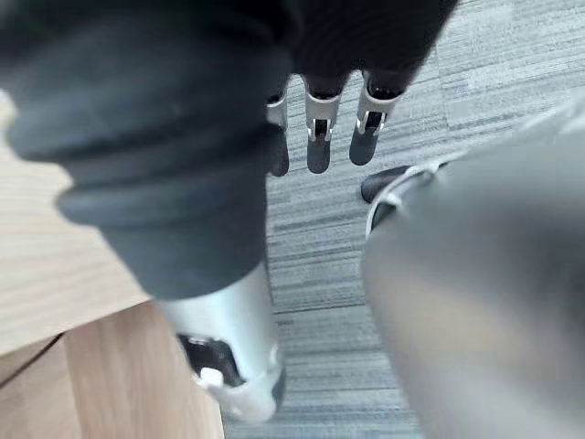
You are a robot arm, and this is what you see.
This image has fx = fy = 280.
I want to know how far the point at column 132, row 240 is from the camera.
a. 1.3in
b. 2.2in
b
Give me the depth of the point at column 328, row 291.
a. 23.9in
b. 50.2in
a
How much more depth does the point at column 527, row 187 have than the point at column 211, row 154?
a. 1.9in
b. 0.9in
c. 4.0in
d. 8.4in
c
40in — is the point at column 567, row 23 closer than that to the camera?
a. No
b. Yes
b
